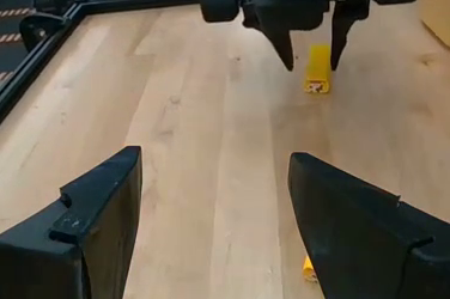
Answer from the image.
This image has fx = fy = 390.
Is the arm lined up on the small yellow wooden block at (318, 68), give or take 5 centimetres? no
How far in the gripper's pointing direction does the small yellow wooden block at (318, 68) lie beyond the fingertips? 11.5 inches in the pointing direction.
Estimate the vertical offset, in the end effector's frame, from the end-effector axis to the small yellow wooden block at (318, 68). Move the gripper 1.9 inches down.
